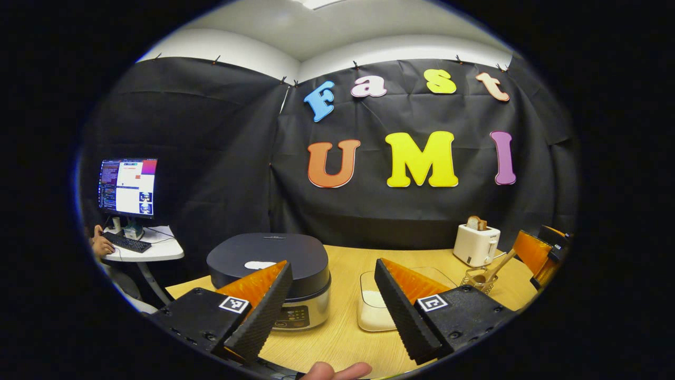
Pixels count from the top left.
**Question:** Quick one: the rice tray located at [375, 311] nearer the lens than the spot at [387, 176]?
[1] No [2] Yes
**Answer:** [2] Yes

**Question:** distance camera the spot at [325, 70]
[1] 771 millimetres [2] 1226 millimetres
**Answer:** [2] 1226 millimetres

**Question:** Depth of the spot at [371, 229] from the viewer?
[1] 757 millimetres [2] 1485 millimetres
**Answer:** [1] 757 millimetres

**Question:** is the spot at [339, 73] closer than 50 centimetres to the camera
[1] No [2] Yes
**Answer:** [1] No

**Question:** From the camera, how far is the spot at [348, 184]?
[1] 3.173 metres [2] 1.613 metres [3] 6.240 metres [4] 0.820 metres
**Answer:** [4] 0.820 metres

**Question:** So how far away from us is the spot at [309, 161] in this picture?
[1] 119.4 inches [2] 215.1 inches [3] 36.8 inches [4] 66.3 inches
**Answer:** [3] 36.8 inches

